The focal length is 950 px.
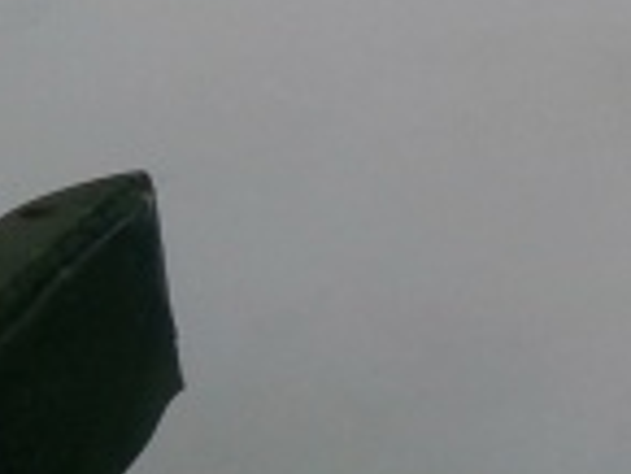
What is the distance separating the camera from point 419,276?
0.20m

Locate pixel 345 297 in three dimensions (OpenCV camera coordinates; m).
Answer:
(0.007, 0.012, 0.197)

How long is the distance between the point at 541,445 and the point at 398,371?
3.1 centimetres

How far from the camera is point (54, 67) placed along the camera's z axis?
26.9 centimetres

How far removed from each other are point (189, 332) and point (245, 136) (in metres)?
0.06

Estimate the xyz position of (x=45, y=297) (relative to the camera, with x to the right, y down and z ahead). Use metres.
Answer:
(-0.020, 0.004, 0.078)

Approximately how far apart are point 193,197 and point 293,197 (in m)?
0.02

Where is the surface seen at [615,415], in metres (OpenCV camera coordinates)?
(0.054, 0.033, 0.168)

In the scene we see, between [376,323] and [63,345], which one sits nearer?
[63,345]

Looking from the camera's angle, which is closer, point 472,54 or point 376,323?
point 376,323

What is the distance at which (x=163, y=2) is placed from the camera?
0.29 metres

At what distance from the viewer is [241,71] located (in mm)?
262

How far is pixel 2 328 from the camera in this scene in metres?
0.07

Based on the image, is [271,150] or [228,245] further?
[271,150]

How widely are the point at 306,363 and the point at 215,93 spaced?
0.317 ft

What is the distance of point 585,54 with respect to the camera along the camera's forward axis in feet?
0.85

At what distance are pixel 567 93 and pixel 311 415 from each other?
4.69 inches

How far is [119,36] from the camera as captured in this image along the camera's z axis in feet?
0.92

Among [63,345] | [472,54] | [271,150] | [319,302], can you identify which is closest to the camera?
[63,345]

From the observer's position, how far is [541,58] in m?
0.26

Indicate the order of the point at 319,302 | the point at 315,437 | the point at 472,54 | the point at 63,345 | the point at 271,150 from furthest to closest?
the point at 472,54, the point at 271,150, the point at 319,302, the point at 315,437, the point at 63,345

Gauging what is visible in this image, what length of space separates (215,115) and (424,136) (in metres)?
0.05

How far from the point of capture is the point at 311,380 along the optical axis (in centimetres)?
18.2
